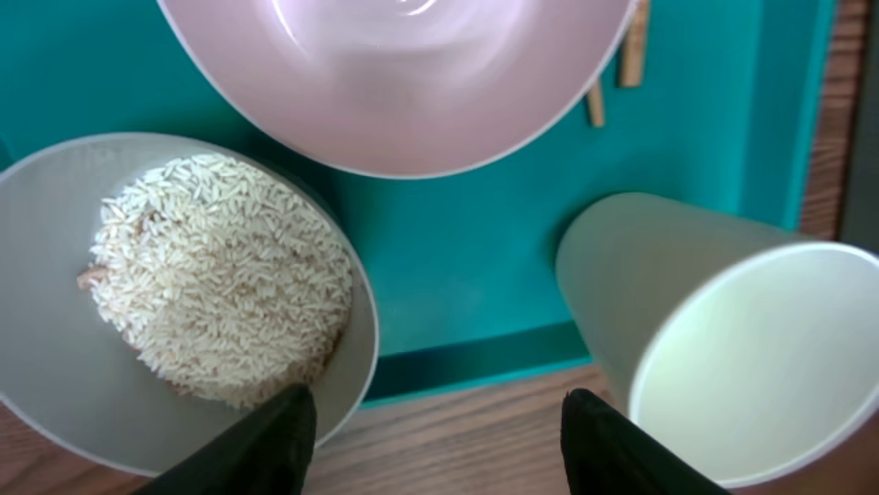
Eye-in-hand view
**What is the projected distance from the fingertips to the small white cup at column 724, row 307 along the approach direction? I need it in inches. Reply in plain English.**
Moving straight along its axis, the tool tip reaches the level of the small white cup at column 724, row 307 after 2.2 in.

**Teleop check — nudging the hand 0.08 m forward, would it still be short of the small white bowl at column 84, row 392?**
Nope.

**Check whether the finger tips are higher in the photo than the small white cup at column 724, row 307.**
Nope.

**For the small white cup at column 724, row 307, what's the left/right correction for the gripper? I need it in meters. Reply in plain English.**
The lateral move that lines the hand up with the small white cup at column 724, row 307 is 0.098 m to the right.

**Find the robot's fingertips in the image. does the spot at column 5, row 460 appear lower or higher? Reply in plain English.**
In the image, the spot at column 5, row 460 appears lower than the robot's fingertips.

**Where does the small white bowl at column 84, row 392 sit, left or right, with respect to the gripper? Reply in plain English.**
The small white bowl at column 84, row 392 is positioned to the gripper's left.

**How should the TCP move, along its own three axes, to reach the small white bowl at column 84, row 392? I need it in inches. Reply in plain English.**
Measured from the fingertips in the tool frame, the small white bowl at column 84, row 392 lies 5.1 in to the left, 1.8 in down and 2.0 in forward.

